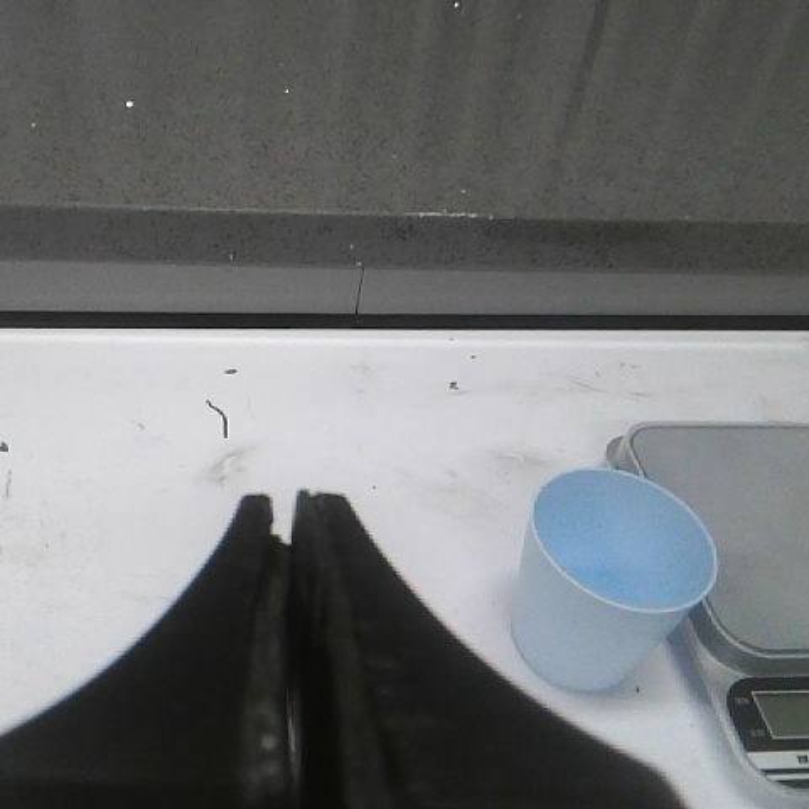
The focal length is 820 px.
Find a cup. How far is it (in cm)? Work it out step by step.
Position in the image: (617, 555)
Edges: (519, 649), (670, 494)
Apparent size = √((670 − 519)² + (649 − 494)²) = 216 px
True size ≈ 10.1 cm
Depth = focal length × true size ÷ apparent size = 820 × 10.1 ÷ 216 = 38.3 cm
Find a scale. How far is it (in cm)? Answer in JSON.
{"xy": [759, 481], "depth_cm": 44.1}
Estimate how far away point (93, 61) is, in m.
0.67
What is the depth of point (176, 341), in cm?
55.9
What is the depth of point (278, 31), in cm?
75.6
